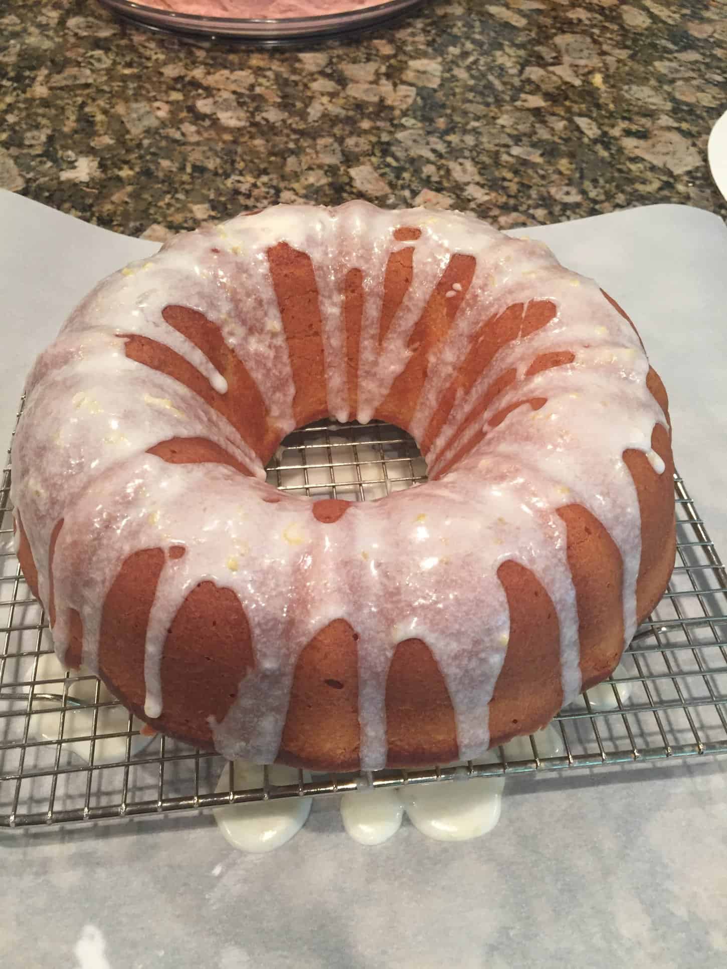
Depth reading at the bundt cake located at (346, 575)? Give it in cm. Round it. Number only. 38
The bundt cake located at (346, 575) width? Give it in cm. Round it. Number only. 25
